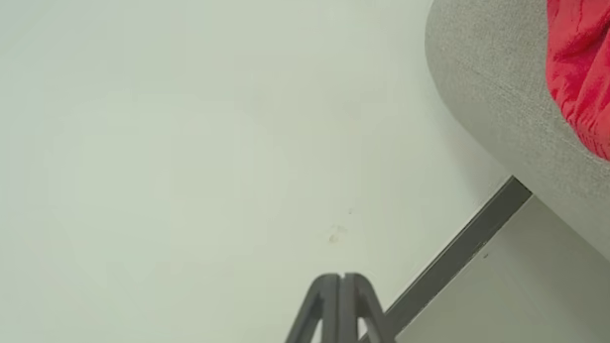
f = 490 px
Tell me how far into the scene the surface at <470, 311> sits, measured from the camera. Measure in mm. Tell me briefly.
Measured from the camera, the surface at <470, 311> is 661 mm away.
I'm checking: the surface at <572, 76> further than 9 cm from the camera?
Yes.
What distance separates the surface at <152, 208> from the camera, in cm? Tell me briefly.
The range from the camera to the surface at <152, 208> is 63.9 cm.
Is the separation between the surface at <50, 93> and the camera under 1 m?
Yes.
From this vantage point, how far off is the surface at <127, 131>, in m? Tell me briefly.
The distance between the lens and the surface at <127, 131> is 0.598 m.
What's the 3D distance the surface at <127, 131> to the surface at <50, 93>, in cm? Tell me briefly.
The distance separating the surface at <127, 131> and the surface at <50, 93> is roughly 8.2 cm.
